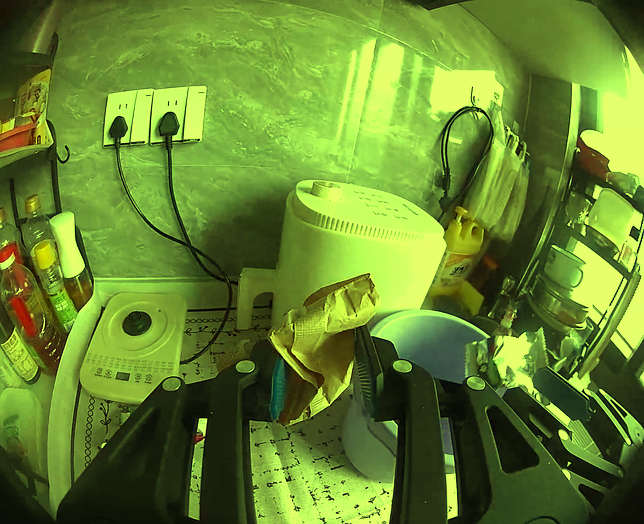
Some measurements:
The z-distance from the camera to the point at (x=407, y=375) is 7 cm.
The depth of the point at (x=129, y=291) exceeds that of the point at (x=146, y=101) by 13 cm.
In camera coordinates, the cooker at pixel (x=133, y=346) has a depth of 28 cm.
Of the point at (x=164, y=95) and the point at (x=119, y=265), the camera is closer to the point at (x=164, y=95).
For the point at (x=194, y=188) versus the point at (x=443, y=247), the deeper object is the point at (x=194, y=188).
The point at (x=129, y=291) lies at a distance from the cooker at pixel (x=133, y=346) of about 14 cm.
